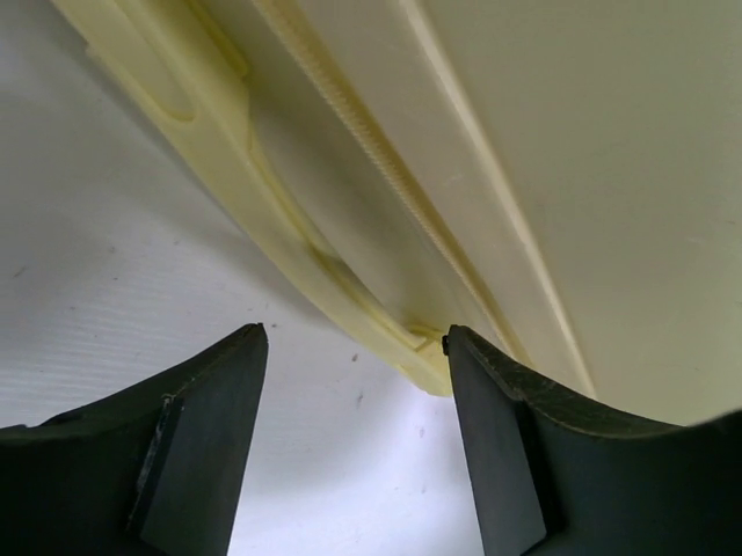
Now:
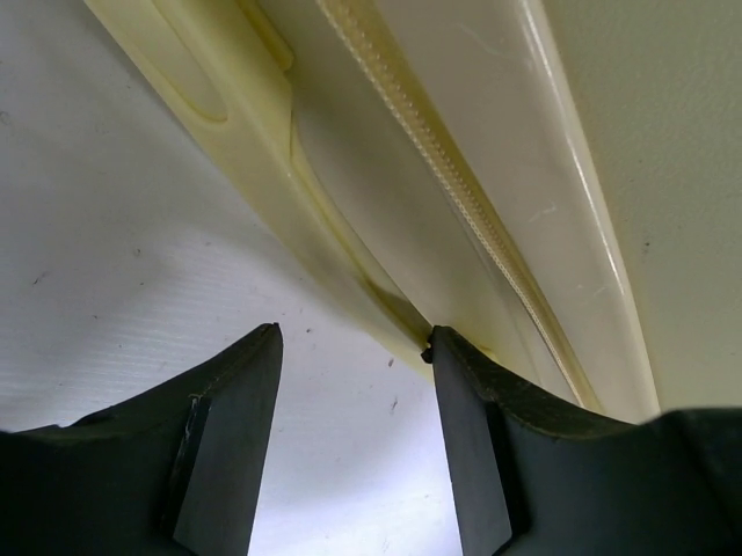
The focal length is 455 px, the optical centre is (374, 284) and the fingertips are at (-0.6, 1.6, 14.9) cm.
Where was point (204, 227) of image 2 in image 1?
[173, 227]
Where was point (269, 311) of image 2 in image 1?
[237, 306]
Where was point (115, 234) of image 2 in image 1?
[90, 232]
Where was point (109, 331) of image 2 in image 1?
[85, 322]
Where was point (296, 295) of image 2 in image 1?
[261, 292]
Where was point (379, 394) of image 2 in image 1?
[345, 388]
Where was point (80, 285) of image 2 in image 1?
[57, 279]
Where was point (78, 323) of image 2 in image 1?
[55, 314]
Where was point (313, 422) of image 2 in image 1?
[282, 414]
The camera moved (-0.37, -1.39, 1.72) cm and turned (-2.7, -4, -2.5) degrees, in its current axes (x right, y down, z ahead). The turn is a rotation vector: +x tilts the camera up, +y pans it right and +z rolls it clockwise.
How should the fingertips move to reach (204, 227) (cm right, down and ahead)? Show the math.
Same point in image 1: (173, 227)
Lens distortion: small
With the camera's turn undone = (173, 227) rotated by (2.7, 4, 2.5) degrees = (212, 199)
Parallax in y = 199 - 227 = -28 px
Pixels from centre = 199 - 284 = -85 px
Depth = (focal length × move down - pixels from centre × move ahead) / parallax = (455 × (-1.39) - (-85) × 1.72) / (-28) = (-632.45 - (-146.2)) / (-28) = -486.25 / (-28) = 17.4 cm
Right of the camera = (x - centre x) × depth / focal length = (204 - 374) × 17.4 / 455 = -6.5 cm
Down from the camera = (y - centre y) × depth / focal length = (227 - 284) × 17.4 / 455 = -2.2 cm
From the fingertips = (right, down, depth) - fingertips = (-6.5, -2.2, 17.4) - (-0.6, 1.6, 14.9) = (-5.9, -3.8, 2.5) cm
Is that point where the fingertips would close? no
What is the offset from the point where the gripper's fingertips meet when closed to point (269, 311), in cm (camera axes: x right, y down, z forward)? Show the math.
Same point in image 1: (237, 306)
Lens distortion: small
With the camera's turn undone = (237, 306) rotated by (2.7, 4, 2.5) degrees = (271, 279)
Parallax in y = 279 - 311 = -32 px
Pixels from centre = 279 - 284 = -5 px
Depth = (focal length × move down - pixels from centre × move ahead) / parallax = (455 × (-1.39) - (-5) × 1.72) / (-32) = (-632.45 - (-8.6)) / (-32) = -623.85 / (-32) = 19.5 cm
Right of the camera = (x - centre x) × depth / focal length = (269 - 374) × 19.5 / 455 = -4.5 cm
Down from the camera = (y - centre y) × depth / focal length = (311 - 284) × 19.5 / 455 = 1.2 cm
From the fingertips = (right, down, depth) - fingertips = (-4.5, 1.2, 19.5) - (-0.6, 1.6, 14.9) = (-3.9, -0.4, 4.6) cm
Is that point where the fingertips would close? no
